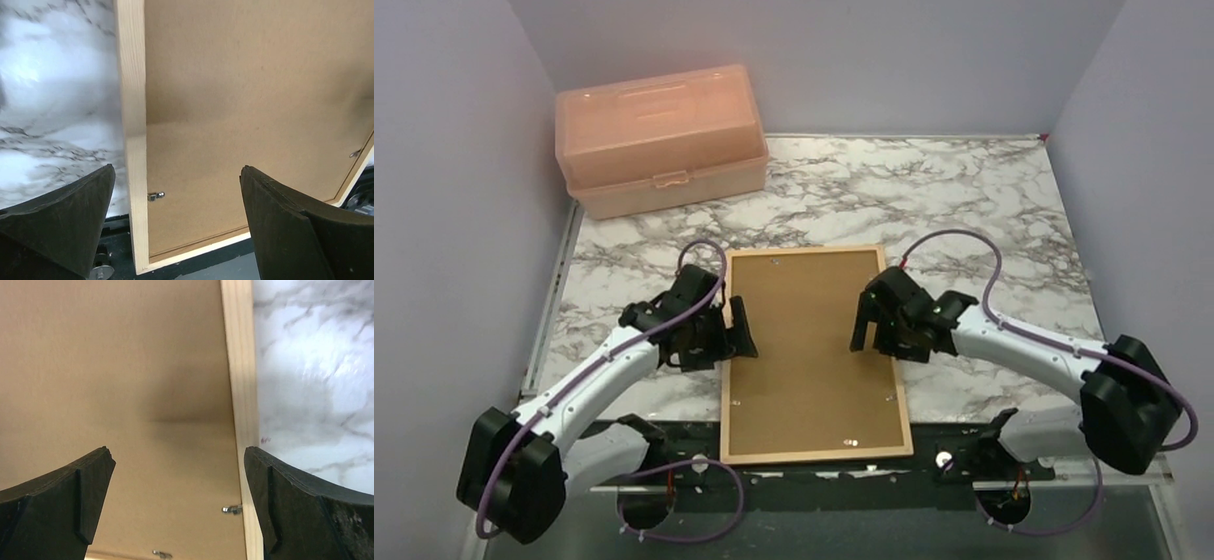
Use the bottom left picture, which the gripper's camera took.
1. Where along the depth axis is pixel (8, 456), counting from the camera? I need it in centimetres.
24.8 centimetres
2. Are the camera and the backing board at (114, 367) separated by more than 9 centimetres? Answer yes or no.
Yes
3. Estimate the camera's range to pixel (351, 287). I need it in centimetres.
12.3 centimetres
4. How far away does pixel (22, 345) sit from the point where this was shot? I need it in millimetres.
185 millimetres
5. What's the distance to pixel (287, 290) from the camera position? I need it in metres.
0.130 metres
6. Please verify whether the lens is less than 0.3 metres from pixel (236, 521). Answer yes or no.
Yes
